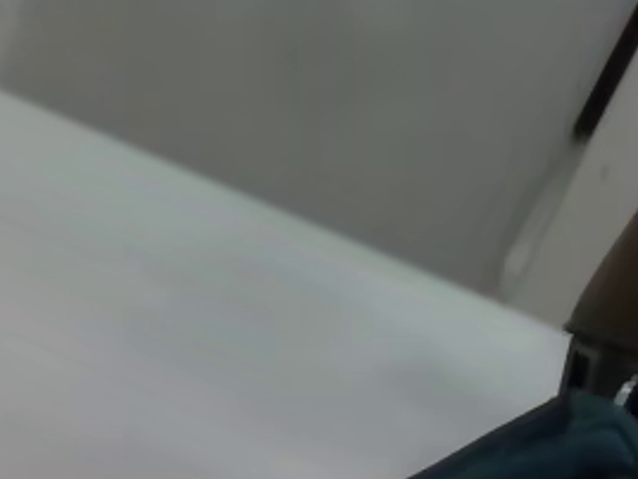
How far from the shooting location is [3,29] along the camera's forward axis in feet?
5.404

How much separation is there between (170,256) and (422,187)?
1.075 meters

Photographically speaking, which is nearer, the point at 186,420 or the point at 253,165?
the point at 186,420

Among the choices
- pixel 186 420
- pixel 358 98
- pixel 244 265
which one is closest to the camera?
pixel 186 420

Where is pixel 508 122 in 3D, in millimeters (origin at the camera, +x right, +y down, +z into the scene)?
(231, -143, 1771)

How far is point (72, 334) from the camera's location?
0.644m

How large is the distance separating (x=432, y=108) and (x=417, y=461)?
1112mm

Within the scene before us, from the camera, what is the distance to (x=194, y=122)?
1.745 m

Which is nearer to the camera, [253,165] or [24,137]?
[24,137]

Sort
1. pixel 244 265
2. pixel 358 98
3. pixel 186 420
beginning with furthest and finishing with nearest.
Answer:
pixel 358 98 > pixel 244 265 > pixel 186 420

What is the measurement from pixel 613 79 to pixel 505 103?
13.0 centimetres

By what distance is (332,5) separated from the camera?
5.561 ft

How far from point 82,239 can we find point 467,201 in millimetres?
1132

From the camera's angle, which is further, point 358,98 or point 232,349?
point 358,98

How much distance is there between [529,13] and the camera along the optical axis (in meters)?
1.713

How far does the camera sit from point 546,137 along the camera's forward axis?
5.851 ft

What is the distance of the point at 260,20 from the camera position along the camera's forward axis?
1.698 m

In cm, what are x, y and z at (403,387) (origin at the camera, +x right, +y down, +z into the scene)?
(4.2, 7.4, 73.5)

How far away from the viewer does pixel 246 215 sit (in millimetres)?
823

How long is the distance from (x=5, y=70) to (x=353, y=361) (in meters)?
1.094

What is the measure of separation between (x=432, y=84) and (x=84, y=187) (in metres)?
1.020

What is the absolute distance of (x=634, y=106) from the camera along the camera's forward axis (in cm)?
176.4

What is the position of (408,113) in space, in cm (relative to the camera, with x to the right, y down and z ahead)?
(10.8, -15.3, 175.5)
